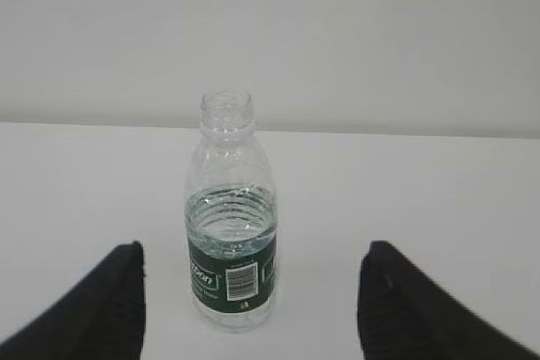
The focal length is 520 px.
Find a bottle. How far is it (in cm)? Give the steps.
Position in the image: (233, 235)
Endpoints: (185, 214), (276, 207)
Apparent size = sqrt((276 - 185)^2 + (214 - 207)^2) = 91 px
Physical size ≈ 5.9 cm
Distance = focal length * physical size / apparent size = 520 * 5.9 / 91 = 33.7 cm
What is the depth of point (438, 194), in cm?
50.0
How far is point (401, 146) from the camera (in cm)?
56.8
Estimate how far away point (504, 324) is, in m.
0.38
